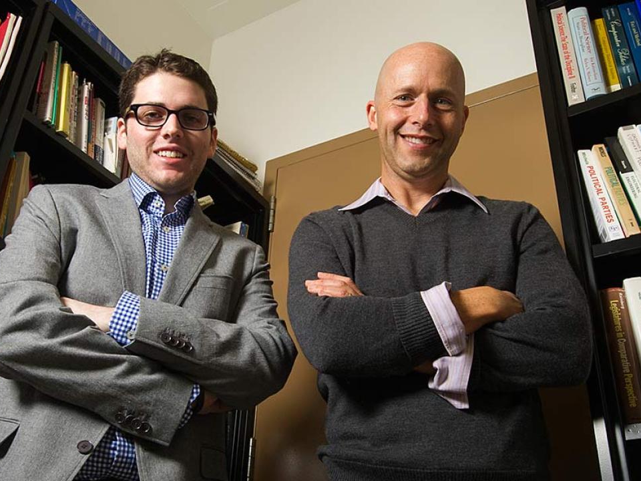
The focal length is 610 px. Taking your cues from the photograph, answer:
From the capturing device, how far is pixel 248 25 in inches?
124

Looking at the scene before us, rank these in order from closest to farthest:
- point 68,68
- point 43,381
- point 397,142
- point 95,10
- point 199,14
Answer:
1. point 43,381
2. point 397,142
3. point 68,68
4. point 95,10
5. point 199,14

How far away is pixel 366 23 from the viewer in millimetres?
2703

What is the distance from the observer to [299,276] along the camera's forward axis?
1288 mm

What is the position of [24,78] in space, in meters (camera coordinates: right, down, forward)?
(-0.77, -0.42, 1.53)

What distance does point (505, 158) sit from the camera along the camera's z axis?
2065 mm

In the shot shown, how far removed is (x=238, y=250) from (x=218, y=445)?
0.47 metres

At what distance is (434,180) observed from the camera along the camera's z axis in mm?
1464

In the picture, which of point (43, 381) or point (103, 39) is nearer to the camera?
point (43, 381)

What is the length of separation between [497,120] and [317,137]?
74cm

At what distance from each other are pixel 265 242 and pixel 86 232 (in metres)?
1.21

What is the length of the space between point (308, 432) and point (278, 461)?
15cm

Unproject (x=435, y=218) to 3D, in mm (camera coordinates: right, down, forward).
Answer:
(257, -49, 1383)

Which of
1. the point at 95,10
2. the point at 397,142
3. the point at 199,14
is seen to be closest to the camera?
the point at 397,142

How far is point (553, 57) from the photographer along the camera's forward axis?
166 cm

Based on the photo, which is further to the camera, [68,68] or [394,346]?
[68,68]

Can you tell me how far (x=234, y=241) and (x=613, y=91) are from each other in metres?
1.01

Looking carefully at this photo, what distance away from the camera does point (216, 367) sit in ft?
3.74

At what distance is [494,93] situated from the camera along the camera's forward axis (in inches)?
86.5

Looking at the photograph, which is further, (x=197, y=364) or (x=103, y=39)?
(x=103, y=39)

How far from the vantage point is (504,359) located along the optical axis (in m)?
1.11

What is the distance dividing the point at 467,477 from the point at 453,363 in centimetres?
19

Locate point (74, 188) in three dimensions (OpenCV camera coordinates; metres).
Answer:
(-0.57, -0.12, 1.37)
